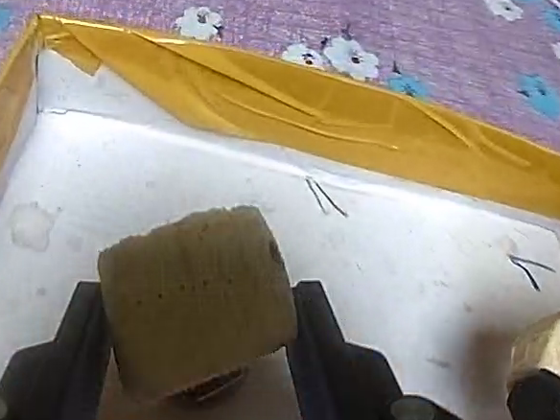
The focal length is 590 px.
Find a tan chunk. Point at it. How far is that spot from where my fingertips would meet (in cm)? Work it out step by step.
Where the fingertips would meet: at (193, 298), depth ≈ 13.1 cm
Tan chunk: at (196, 299), depth ≈ 9.4 cm
Ahead = object depth − fingertip depth = 9.4 − 13.1 = -3.7 cm
Right of the fingertips ≈ 0.0 cm
Down from the fingertips ≈ -1.0 cm
Distance = √(ahead² + right² + down²) = √((-3.7)² + 0.0² + (-1.0)²) = 3.8 cm
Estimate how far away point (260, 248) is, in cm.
10.1
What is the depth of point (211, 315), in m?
0.093
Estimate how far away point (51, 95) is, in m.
0.192
